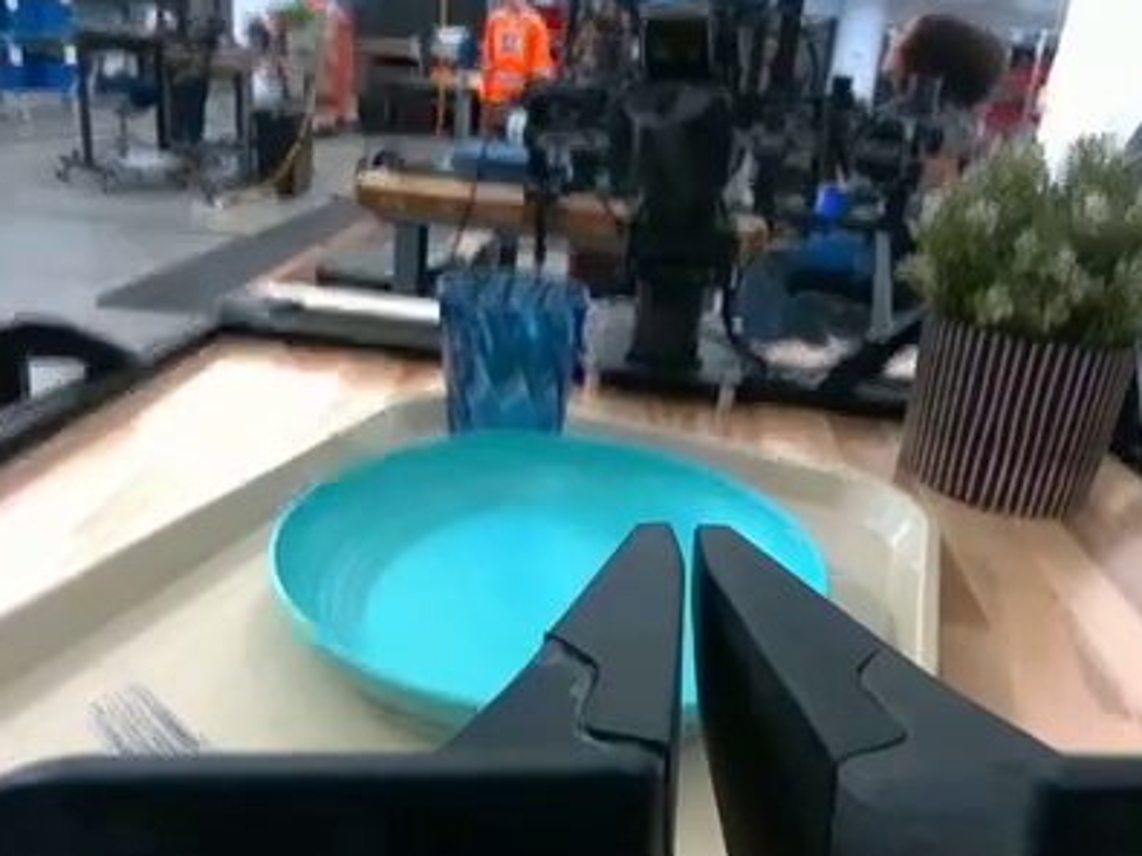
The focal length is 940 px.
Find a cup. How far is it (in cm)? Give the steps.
Position in the image: (510, 310)
Edges: (443, 351), (579, 351)
Apparent size = 579 - 443 = 136 px
Real size ≈ 8.0 cm
Depth = focal length × real size / apparent size = 940 × 8.0 / 136 = 55.3 cm
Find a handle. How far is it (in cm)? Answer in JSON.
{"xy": [21, 342], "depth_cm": 63.0}
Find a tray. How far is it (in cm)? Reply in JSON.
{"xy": [157, 631], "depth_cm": 41.0}
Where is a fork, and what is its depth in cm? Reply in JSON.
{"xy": [137, 724], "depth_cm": 34.7}
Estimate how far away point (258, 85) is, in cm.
507.6
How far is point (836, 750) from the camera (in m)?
0.06
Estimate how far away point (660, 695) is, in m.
0.07
